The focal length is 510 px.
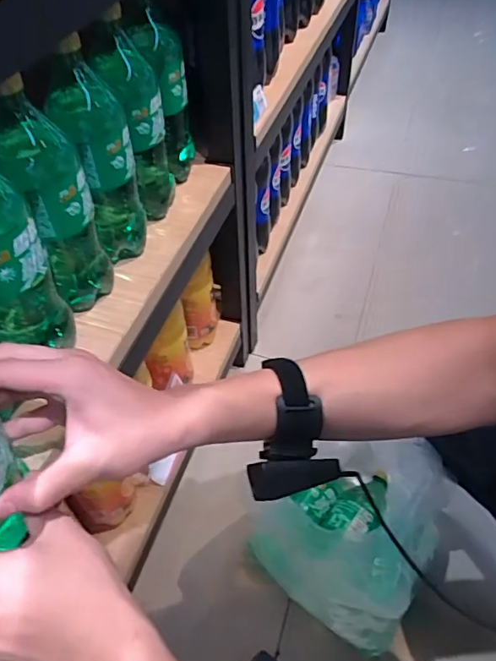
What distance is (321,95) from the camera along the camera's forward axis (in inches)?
53.34

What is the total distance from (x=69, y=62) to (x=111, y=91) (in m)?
0.062

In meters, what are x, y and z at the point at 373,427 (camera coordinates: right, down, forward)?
(0.096, 0.075, 0.410)

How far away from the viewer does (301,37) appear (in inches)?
42.52

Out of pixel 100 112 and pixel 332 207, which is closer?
pixel 100 112

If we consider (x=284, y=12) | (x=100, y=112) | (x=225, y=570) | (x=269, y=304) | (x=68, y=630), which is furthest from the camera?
(x=269, y=304)

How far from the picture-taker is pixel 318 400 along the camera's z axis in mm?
395

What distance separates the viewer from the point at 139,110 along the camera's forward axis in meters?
0.541

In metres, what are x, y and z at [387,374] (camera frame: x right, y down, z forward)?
(0.105, 0.033, 0.402)

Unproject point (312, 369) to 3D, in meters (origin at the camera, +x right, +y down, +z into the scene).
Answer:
(0.049, 0.030, 0.411)

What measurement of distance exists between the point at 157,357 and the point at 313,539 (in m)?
0.343

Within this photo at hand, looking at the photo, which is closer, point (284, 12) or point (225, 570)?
point (225, 570)

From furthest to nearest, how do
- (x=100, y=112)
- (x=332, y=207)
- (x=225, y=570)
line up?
(x=332, y=207)
(x=225, y=570)
(x=100, y=112)

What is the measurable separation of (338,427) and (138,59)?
44.7 cm

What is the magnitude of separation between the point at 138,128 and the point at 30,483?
0.399m

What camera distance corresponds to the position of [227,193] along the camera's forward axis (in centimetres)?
76.2

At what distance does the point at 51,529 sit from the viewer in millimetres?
322

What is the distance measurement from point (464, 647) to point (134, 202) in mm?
769

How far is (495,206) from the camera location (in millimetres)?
1583

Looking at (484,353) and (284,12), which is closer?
(484,353)

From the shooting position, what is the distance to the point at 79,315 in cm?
54.9

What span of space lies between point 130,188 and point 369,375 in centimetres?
33.9

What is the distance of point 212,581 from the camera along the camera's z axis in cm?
82.7
